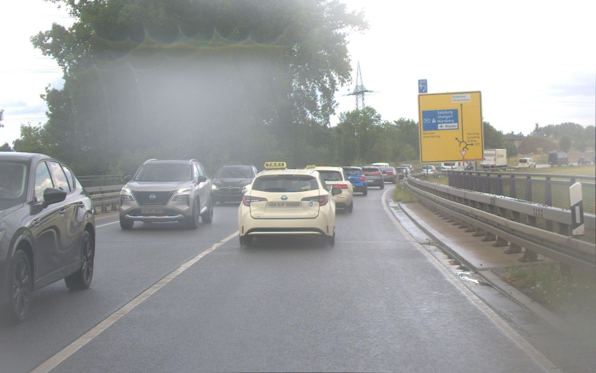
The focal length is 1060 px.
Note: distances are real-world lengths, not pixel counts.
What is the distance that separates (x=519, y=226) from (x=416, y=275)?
5.42 ft

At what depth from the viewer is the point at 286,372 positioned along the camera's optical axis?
7.92m

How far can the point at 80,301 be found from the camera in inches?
467

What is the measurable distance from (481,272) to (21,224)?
259 inches

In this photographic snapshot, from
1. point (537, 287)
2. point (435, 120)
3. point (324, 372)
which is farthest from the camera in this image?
point (435, 120)

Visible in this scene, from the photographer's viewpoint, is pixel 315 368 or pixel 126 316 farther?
pixel 126 316

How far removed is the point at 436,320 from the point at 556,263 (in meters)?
3.36

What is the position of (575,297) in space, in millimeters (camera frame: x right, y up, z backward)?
(2905, -1186, -11068)

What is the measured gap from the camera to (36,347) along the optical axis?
29.8 feet

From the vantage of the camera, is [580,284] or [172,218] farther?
[172,218]

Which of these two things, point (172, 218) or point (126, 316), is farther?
point (172, 218)

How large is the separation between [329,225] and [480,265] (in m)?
3.82

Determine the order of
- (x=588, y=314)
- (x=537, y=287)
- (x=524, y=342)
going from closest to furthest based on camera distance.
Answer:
(x=524, y=342) < (x=588, y=314) < (x=537, y=287)

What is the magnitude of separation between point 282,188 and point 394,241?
2680 millimetres

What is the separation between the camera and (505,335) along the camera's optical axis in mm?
9599

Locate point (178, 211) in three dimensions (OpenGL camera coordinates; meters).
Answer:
(-2.83, -0.69, -25.63)

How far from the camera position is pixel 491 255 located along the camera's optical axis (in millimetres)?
16645

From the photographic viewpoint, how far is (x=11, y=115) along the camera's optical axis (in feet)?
253

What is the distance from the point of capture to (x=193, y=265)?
16.0 metres

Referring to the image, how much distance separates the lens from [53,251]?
441 inches

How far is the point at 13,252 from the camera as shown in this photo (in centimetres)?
1040

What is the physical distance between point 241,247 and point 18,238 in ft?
29.9

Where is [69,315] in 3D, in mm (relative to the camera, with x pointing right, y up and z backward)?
(-2344, -1355, -10983)
